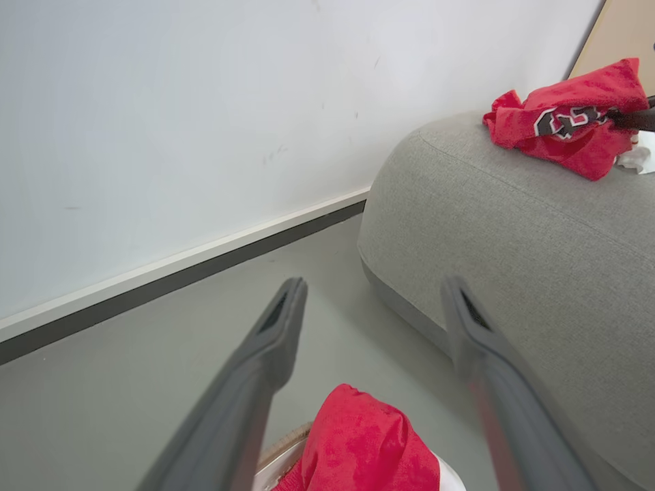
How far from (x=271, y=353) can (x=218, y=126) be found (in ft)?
1.58

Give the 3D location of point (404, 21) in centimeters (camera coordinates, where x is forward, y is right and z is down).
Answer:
(61.4, 14.2, -41.5)

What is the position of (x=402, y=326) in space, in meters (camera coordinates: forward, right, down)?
(0.593, 0.137, 0.147)

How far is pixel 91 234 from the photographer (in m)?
0.46

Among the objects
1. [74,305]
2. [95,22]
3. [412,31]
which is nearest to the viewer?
[95,22]

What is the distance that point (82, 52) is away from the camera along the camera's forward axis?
36.0 cm

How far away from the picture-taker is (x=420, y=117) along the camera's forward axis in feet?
2.66

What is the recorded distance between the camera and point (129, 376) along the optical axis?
0.48 m

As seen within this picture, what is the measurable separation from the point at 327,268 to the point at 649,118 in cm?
54.1

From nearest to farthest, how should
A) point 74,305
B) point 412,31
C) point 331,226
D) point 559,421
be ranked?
1. point 559,421
2. point 74,305
3. point 412,31
4. point 331,226

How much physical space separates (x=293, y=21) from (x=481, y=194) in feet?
1.17

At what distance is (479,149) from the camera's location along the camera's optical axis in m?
0.40

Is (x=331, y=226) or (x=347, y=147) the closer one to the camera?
(x=347, y=147)

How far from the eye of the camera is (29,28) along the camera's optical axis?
32.5 cm

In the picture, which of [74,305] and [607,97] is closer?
[607,97]

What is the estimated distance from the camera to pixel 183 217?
543mm

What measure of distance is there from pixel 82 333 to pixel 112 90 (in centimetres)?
34.9

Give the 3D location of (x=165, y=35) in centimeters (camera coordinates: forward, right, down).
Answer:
(39.9, -18.1, -23.7)

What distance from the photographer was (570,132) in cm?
33.0

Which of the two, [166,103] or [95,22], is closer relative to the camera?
[95,22]

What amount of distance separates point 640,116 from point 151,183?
58.6 cm

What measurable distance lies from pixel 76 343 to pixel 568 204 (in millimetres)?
669

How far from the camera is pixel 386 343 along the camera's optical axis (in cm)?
56.3
